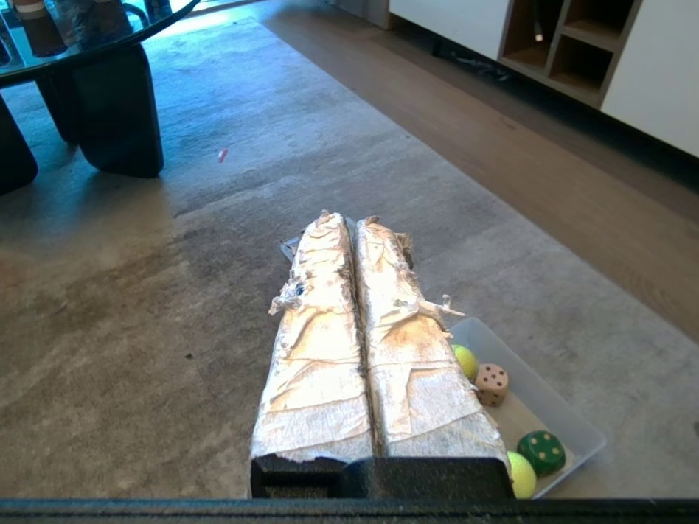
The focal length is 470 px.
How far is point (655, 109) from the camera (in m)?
1.094
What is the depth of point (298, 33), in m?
2.028
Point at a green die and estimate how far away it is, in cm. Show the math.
Location: (541, 452)
Edges: (529, 462), (558, 438)
Apparent span = sqrt((558 - 529)^2 + (462 - 438)^2) = 38 px
Actual span: about 5.5 cm
Distance from the camera = focal length * actual span / apparent span = 470 * 5.5 / 38 = 68.0 cm
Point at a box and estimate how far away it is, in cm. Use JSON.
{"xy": [579, 428], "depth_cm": 68.5}
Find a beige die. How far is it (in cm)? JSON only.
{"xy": [490, 384], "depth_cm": 74.3}
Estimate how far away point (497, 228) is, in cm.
108.0
